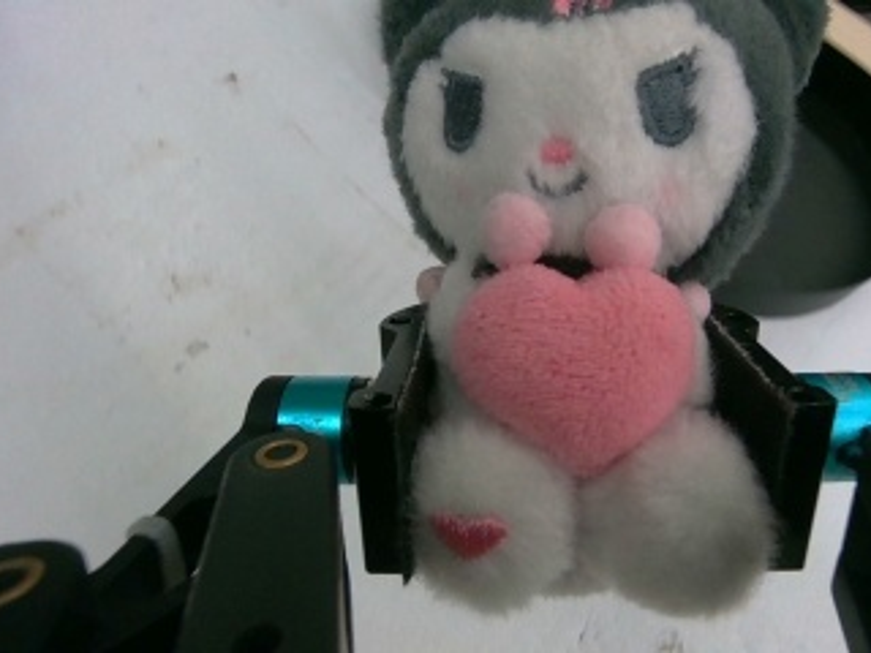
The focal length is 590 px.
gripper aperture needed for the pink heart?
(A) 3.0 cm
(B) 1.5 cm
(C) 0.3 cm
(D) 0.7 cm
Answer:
(A) 3.0 cm
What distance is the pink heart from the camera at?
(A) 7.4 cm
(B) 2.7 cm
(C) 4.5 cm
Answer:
(A) 7.4 cm
